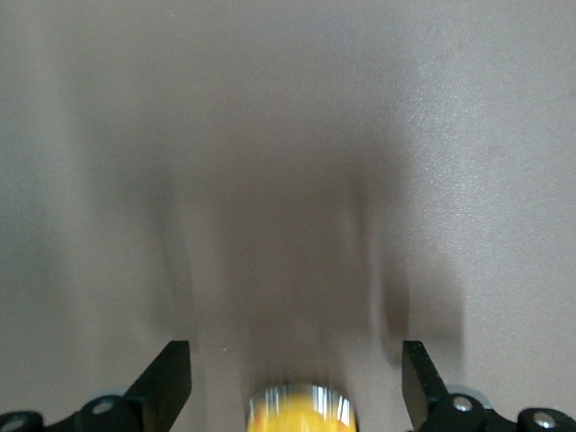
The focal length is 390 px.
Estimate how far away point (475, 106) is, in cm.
13.2
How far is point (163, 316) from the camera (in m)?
0.155
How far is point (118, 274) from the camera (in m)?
0.154
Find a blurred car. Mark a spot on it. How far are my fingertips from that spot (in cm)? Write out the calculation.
Where the fingertips would meet: pixel (296, 351), depth ≈ 16.4 cm
Blurred car: pixel (300, 414), depth ≈ 15.0 cm
Forward = object depth - fingertip depth = 15.0 - 16.4 = -1.4 cm
Right of the fingertips ≈ 0.2 cm
Down from the fingertips ≈ 1.9 cm
Straight-line distance = sqrt(forward^2 + right^2 + down^2) = sqrt((-1.4)^2 + 0.2^2 + 1.9^2) = 2.4 cm
